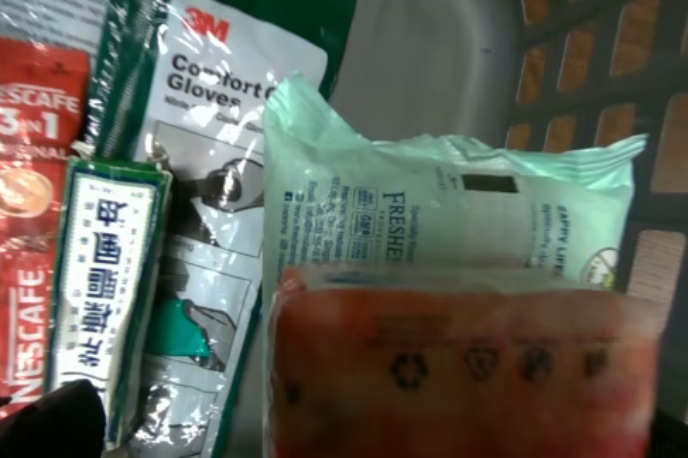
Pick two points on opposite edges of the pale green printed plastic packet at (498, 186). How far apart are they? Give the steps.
Physical span ≈ 7.7 cm
Edges: (265, 185), (631, 188)
Apparent span = √((631 - 265)² + (188 - 185)²) = 366 px
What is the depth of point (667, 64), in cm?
12.3
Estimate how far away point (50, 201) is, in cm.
15.3
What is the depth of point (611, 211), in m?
0.093
